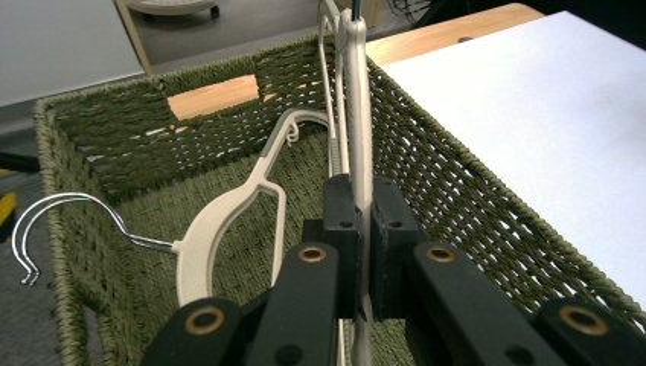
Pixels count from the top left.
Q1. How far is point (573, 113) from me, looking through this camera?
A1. 0.464 metres

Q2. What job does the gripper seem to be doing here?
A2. It seems to be picking a hanger out of the basket or putting one in.

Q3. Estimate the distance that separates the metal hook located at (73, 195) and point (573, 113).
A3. 0.583 metres

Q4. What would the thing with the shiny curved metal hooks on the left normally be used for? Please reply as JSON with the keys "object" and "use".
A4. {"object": "clothes hanger", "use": "hanging up clothes"}

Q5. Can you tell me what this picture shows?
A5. A black gripper holds a pale hanger over a green woven basket with more hangers in it, next to a large white sheet on a wooden surface.

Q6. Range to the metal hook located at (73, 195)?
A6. 0.198 metres

